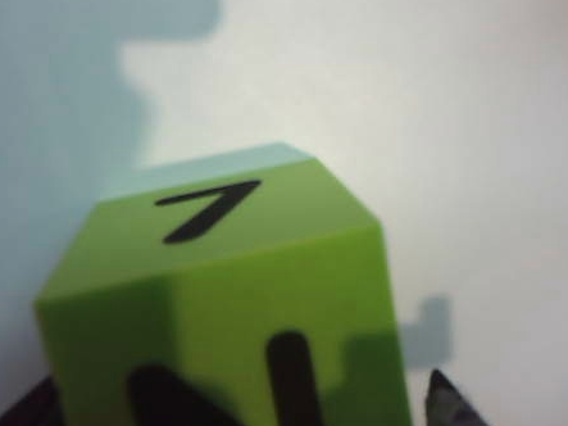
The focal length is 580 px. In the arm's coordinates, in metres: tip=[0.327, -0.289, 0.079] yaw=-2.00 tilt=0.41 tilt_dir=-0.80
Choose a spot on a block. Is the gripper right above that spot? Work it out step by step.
Block: at (216, 316)
Going straight down, the gripper lands at: (248, 391)
Offset right in the image ≈ -0.005 m
Offset up in the image ≈ 0.016 m
Image right, in the arm's axes = (cos(yaw), sin(yaw)) = (cos(-2.00), sin(-2.00)) = (-0.416, -0.909)
Image up, in the arm's axes = (-sin(yaw), cos(yaw)) = (0.909, -0.416)
Move = offset right × image right + offset up × image up = -0.005 × (-0.416, -0.909) + 0.016 × (0.909, -0.416) = (0.017, -0.002) m
Target = tip + move = (0.327, -0.289) + (0.017, -0.002) = (0.344, -0.291) m
Length of the move = √(0.017² + (-0.002)²) = 0.017 m
Lined up (within 0.02 m)? 0.017 < 0.02, so yes
